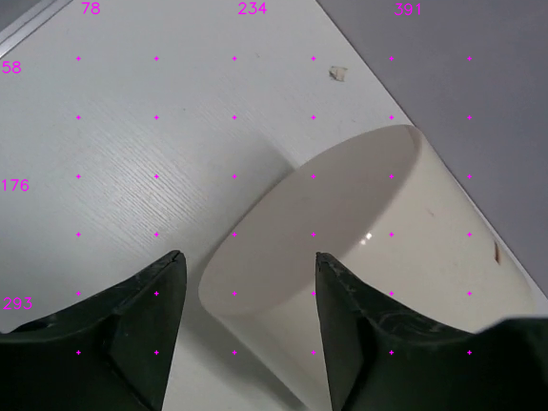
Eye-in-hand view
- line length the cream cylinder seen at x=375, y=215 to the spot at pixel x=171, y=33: 13.0 inches
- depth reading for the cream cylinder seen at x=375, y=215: 9.2 inches
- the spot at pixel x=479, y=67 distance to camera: 18.0 inches
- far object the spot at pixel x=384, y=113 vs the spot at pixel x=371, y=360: the spot at pixel x=384, y=113
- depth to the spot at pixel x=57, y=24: 14.7 inches
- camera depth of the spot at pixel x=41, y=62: 14.3 inches
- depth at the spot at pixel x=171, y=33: 16.8 inches
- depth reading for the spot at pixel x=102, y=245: 14.9 inches
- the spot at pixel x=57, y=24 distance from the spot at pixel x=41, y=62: 1.7 inches
